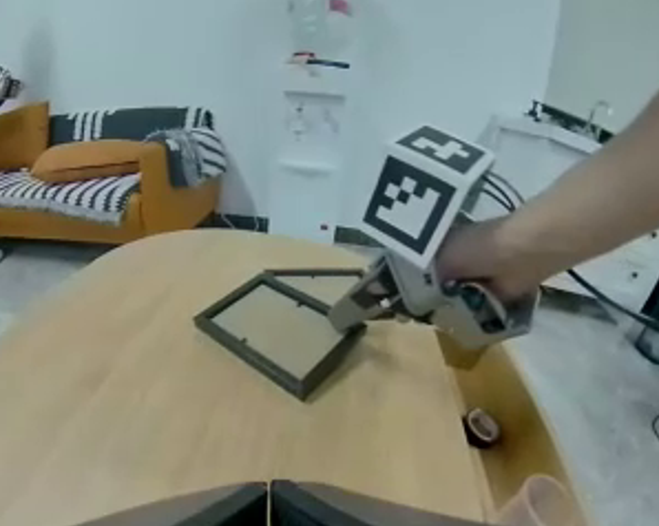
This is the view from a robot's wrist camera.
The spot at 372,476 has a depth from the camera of 0.22m.
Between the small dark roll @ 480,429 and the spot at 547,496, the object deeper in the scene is the small dark roll @ 480,429.
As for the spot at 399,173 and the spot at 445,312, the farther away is the spot at 445,312.
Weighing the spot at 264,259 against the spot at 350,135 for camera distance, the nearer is the spot at 264,259.
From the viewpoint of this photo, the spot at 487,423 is 0.42m away.
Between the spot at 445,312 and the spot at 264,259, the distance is 0.32m.
